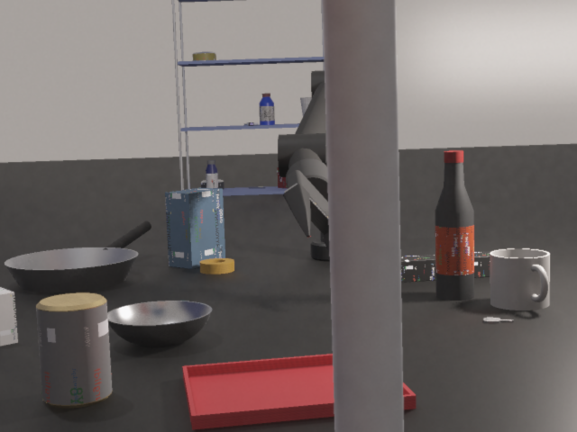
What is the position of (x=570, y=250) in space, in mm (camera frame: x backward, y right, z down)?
(-1785, 571, 70)

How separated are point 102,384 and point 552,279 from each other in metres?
0.863

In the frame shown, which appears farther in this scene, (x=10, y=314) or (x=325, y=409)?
(x=10, y=314)

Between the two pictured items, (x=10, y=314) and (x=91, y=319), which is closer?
(x=91, y=319)

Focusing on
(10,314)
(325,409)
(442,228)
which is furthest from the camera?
(442,228)

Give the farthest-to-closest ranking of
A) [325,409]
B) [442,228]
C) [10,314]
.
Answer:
1. [442,228]
2. [10,314]
3. [325,409]

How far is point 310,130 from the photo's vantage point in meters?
1.572

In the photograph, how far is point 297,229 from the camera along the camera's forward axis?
7.330 ft

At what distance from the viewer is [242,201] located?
294.8 cm

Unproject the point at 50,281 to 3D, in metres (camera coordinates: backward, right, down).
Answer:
(-1.527, -0.410, 0.113)

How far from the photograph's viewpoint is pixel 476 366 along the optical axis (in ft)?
3.376

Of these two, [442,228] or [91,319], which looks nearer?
[91,319]

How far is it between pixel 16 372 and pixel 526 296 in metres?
0.715

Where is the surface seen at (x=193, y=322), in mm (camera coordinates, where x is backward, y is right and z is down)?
(-1140, -123, 138)

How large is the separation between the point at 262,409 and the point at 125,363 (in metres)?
0.287

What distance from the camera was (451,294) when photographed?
137.4 cm

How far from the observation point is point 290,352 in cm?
111.7

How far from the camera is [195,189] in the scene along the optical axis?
70.21 inches

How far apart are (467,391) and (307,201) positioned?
484mm

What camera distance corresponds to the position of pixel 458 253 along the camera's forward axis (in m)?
1.364

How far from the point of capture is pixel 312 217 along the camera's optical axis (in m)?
1.396

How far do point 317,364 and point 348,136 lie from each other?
74.5 cm

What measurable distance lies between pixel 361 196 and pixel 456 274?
41.96 inches
